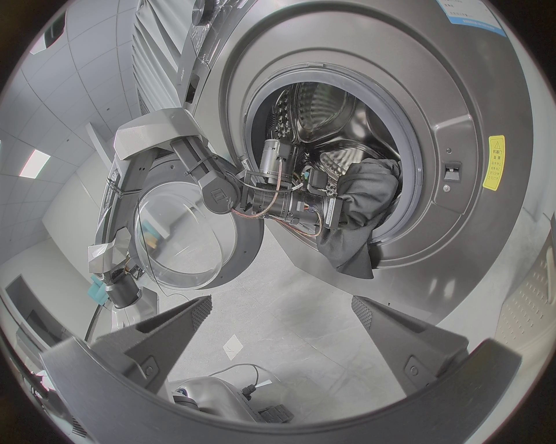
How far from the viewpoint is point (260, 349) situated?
1.522ft

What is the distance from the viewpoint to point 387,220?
0.645 feet

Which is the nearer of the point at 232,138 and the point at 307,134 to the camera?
the point at 232,138

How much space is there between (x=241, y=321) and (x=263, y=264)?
0.334 meters

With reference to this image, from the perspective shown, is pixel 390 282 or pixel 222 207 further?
pixel 390 282

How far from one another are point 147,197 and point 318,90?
0.555 metres

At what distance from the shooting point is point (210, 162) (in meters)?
0.202

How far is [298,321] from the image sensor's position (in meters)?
0.500

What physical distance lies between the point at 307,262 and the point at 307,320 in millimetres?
219

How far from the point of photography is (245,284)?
79.1 centimetres

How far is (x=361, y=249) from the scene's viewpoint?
25.1 centimetres

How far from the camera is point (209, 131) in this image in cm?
34.0

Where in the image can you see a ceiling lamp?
(34, 163)

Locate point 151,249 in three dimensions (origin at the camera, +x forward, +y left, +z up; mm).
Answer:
(358, 376, -81)

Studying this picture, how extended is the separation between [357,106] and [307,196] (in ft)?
1.011

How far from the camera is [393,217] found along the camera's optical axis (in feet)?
0.603

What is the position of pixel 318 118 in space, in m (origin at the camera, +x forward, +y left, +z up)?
(0.414, -0.126, 0.331)

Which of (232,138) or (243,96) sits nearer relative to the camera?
(243,96)
